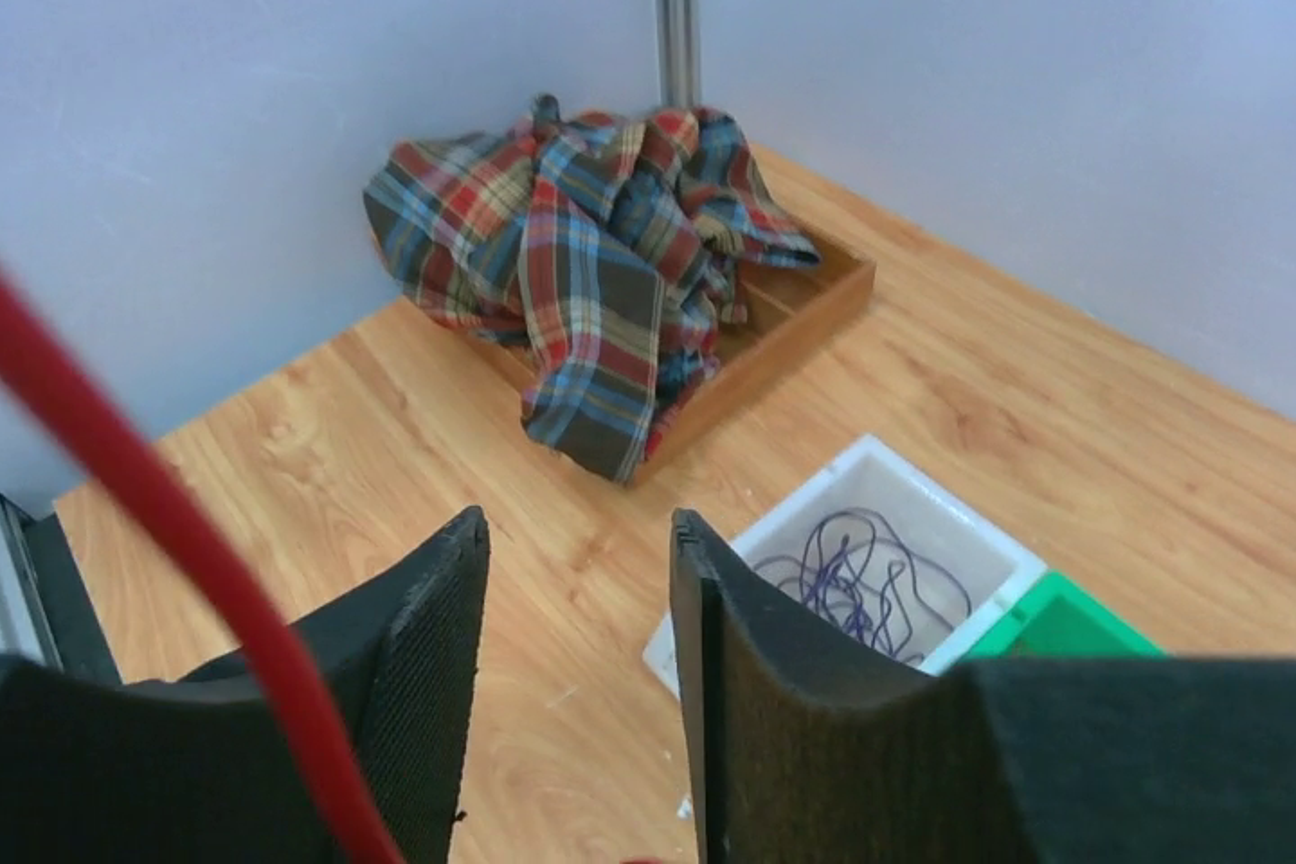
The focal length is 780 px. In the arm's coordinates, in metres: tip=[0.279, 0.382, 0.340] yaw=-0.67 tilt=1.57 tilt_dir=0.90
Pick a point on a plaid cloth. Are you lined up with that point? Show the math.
Plaid cloth: at (594, 272)
Spot straight below the gripper: below the image
Offset right in the image ≈ -0.024 m
Offset up in the image ≈ 0.309 m
Image right, in the arm's axes = (cos(yaw), sin(yaw)) = (cos(-0.67), sin(-0.67)) = (0.784, -0.621)
Image up, in the arm's axes = (-sin(yaw), cos(yaw)) = (0.621, 0.784)
Move = offset right * image right + offset up * image up = -0.024 * (0.784, -0.621) + 0.309 * (0.621, 0.784) = (0.173, 0.257) m
Target = tip + move = (0.279, 0.382) + (0.173, 0.257) = (0.452, 0.639) m
Distance to move = sqrt(0.173^2 + 0.257^2) = 0.310 m
Lined up (within 0.02 m)? 0.310 >= 0.02, so no
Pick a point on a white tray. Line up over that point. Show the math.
White tray: at (954, 512)
Spot straight below the gripper: below the image
Offset right in the image ≈ 0.170 m
Offset up in the image ≈ 0.155 m
Image right, in the arm's axes = (cos(yaw), sin(yaw)) = (cos(-0.67), sin(-0.67)) = (0.784, -0.621)
Image up, in the arm's axes = (-sin(yaw), cos(yaw)) = (0.621, 0.784)
Move = offset right * image right + offset up * image up = 0.170 * (0.784, -0.621) + 0.155 * (0.621, 0.784) = (0.230, 0.016) m
Target = tip + move = (0.279, 0.382) + (0.230, 0.016) = (0.509, 0.398) m
Distance to move = sqrt(0.230^2 + 0.016^2) = 0.231 m
Lined up before the move (within 0.02 m)? 0.231 >= 0.02, so no
